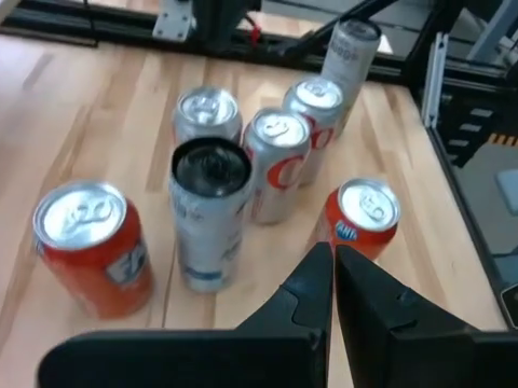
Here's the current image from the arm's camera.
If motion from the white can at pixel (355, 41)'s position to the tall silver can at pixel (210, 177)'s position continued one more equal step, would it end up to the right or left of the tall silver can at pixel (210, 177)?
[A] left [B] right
[A]
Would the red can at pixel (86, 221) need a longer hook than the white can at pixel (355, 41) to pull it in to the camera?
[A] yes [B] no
[B]
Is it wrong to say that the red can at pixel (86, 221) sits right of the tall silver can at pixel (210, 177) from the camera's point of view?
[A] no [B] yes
[B]
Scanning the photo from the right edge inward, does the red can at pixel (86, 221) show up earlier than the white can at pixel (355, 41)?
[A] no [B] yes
[A]
